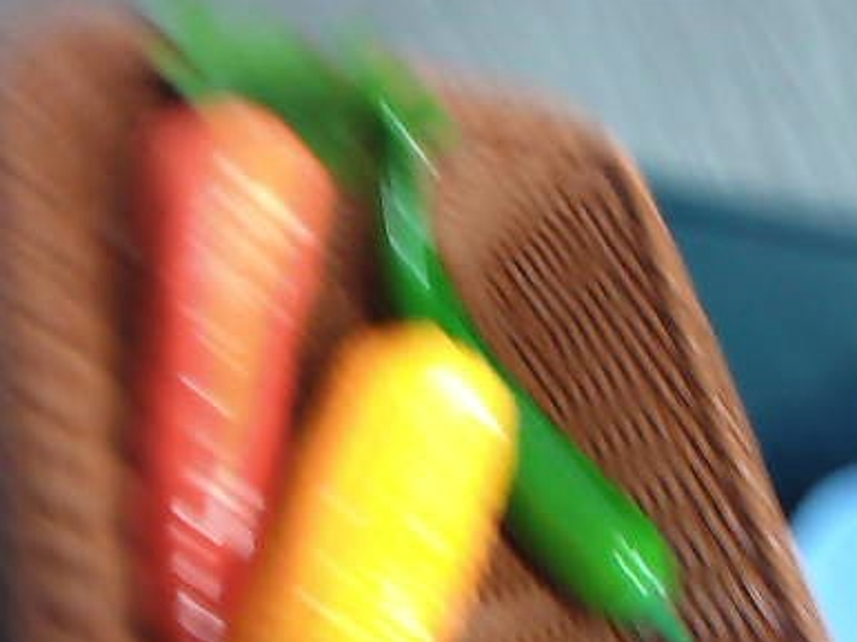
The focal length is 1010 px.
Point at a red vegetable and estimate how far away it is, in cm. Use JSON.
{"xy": [238, 198], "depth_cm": 24.0}
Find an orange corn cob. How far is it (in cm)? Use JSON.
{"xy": [387, 525], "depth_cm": 23.3}
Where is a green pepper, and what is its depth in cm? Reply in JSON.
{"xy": [573, 520], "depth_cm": 28.4}
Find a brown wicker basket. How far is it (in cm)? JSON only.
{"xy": [565, 263], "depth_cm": 34.2}
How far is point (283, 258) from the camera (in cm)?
24.8
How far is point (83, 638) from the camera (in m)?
0.179
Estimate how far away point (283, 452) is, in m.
0.260
